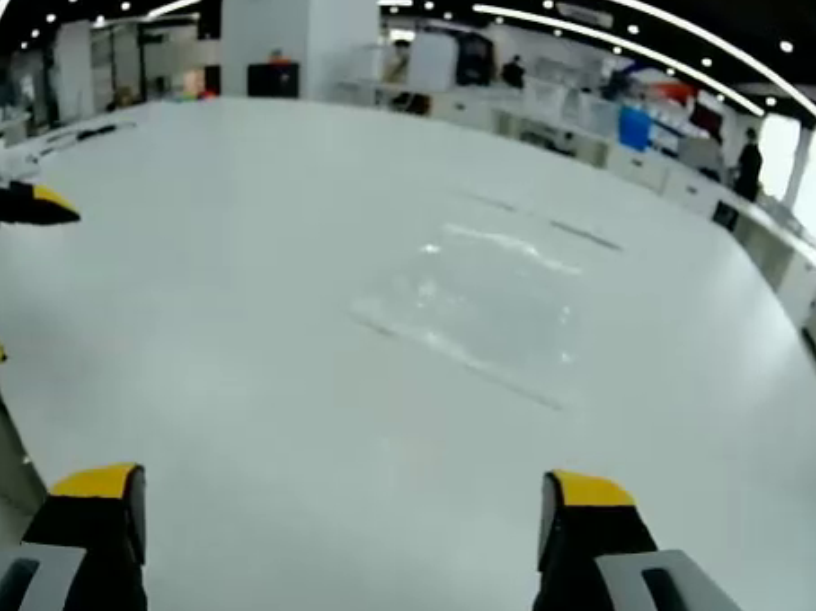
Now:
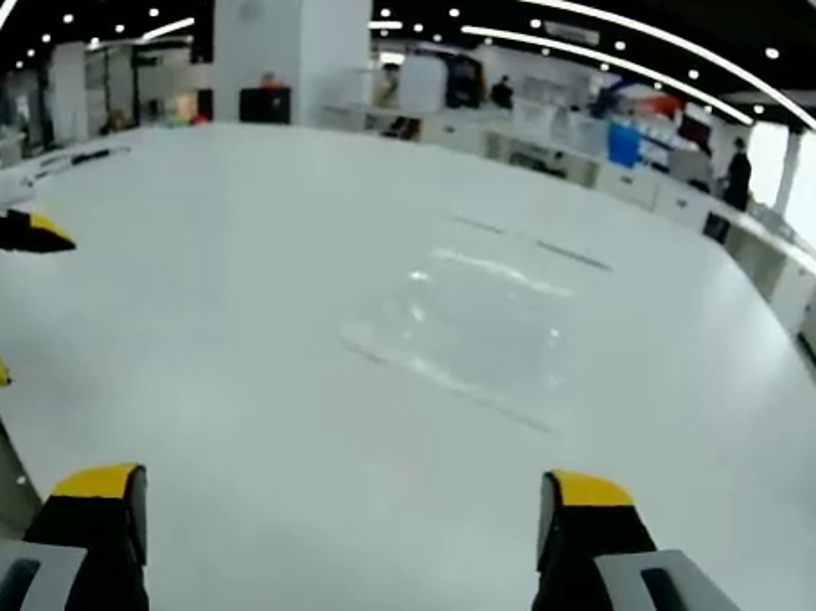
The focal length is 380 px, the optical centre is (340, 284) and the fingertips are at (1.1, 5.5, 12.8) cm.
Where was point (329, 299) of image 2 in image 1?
[339, 272]
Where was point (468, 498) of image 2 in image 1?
[477, 478]
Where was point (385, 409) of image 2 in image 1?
[396, 385]
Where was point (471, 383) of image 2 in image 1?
[484, 360]
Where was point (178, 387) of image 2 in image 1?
[183, 361]
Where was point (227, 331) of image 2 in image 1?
[233, 304]
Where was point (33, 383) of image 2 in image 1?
[32, 361]
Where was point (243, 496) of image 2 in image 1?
[249, 476]
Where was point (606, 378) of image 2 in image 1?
[617, 357]
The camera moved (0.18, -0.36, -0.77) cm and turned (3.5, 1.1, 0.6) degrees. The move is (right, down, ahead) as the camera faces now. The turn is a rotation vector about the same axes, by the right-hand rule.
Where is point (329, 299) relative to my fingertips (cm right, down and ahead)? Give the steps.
In image 1: (339, 272)
Lens distortion: small
With the camera's turn undone = (339, 272) rotated by (-3.5, -1.1, -0.6) degrees = (332, 295)
Disparity in y = 295 - 299 = -4 px, too small to triangulate
Depth ~ 33.5 cm
Right of the camera = (x - centre x) * depth / focal length = (329 - 340) * 33.5 / 380 = -1.0 cm
Down from the camera = (y - centre y) * depth / focal length = (299 - 284) * 33.5 / 380 = 1.3 cm
From the fingertips = (right, down, depth) - fingertips = (-1.0, 1.3, 33.5) - (1.1, 5.5, 12.8) = (-2.1, -4.2, 20.7) cm
Is that point where the fingertips would close? no
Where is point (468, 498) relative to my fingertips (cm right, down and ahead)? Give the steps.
In image 1: (477, 478)
Lens distortion: too large to triangulate
Depth ~ 17.6 cm
Right of the camera ~ 7.0 cm
Down from the camera ~ 11.8 cm
From the fingertips = (right, down, depth) - fingertips = (7.0, 11.8, 17.6) - (1.1, 5.5, 12.8) = (5.9, 6.3, 4.8) cm
Is that point where the fingertips would close? no
